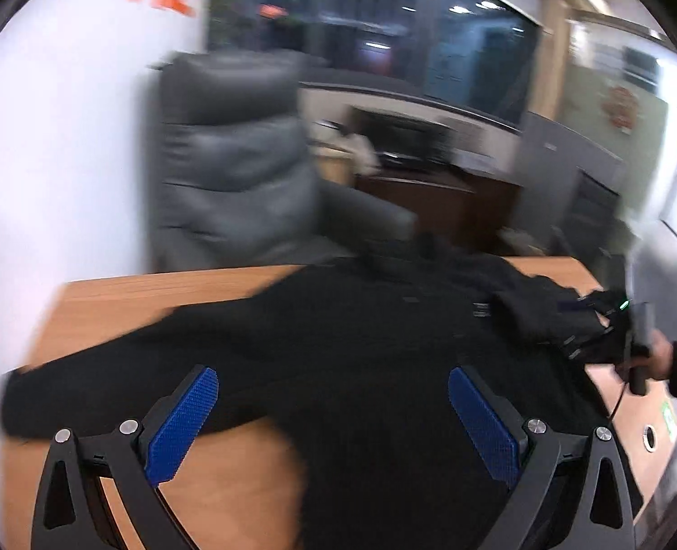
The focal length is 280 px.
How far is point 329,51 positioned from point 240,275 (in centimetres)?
145.9

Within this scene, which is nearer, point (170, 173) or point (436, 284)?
point (436, 284)

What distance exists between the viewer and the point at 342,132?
1165mm

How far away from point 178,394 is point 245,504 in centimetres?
21.0

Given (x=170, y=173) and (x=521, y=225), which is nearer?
(x=170, y=173)

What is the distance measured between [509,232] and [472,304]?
1611 mm

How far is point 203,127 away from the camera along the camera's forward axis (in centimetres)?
64.4

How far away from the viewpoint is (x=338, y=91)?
51.65 inches

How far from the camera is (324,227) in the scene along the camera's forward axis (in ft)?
3.50

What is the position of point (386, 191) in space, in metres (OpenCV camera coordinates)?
(0.224, -0.397, 1.272)

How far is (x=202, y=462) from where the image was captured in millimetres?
215

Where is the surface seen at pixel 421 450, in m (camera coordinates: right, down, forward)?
(0.090, 0.187, 0.247)

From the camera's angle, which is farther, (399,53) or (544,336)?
(399,53)

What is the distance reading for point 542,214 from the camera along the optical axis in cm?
151.7

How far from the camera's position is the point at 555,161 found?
135.0cm

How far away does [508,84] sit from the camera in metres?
1.40

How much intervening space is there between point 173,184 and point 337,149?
0.73 meters

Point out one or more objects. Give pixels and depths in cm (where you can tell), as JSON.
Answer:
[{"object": "round grommet", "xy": [649, 436]}, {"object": "monitor", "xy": [415, 141], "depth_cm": 124.3}, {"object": "grey padded office chair", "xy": [229, 169], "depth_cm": 74.2}, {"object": "black long-sleeved garment", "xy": [347, 350], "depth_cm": 33.5}, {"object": "wooden table", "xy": [165, 286], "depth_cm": 39.6}]
